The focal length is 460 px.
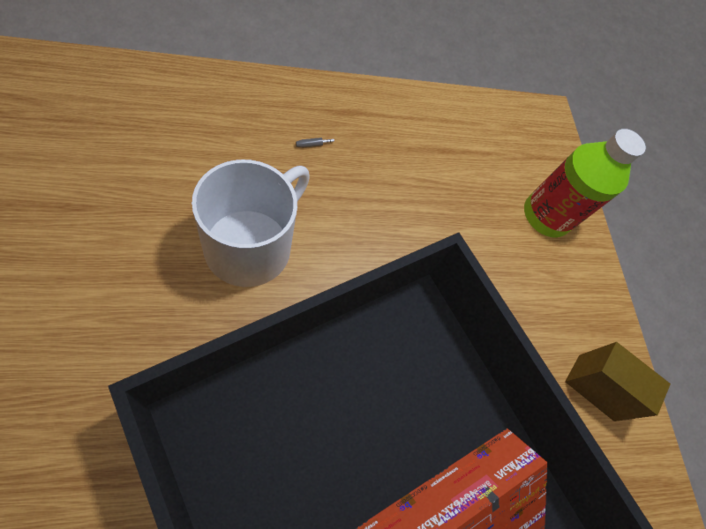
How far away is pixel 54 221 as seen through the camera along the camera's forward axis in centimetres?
41.9

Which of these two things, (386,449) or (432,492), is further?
(386,449)

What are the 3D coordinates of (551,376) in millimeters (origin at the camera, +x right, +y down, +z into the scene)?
(160, 91, 368)

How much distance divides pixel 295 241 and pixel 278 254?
0.067 m

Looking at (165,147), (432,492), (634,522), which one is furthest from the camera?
(165,147)

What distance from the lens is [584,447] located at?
355 mm

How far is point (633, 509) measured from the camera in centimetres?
33.7

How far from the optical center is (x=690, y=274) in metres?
1.736

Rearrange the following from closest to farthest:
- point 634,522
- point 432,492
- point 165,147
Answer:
point 432,492
point 634,522
point 165,147

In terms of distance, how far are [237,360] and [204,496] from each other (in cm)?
10.5

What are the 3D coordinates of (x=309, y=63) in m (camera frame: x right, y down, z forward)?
(-0.173, -0.794, 1.805)

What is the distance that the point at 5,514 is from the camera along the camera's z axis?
326 mm

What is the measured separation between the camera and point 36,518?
32.8 centimetres

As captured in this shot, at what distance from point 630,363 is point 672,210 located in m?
1.812

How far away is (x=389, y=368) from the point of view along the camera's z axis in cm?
42.0

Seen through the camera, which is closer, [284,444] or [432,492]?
[432,492]

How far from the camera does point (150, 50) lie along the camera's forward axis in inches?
66.17

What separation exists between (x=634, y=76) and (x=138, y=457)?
260.0 centimetres

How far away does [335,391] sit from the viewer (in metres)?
0.402

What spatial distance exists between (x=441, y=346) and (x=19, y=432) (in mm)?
354

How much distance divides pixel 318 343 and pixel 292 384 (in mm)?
43

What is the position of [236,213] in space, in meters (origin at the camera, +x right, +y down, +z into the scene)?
(-0.115, -0.050, 0.453)
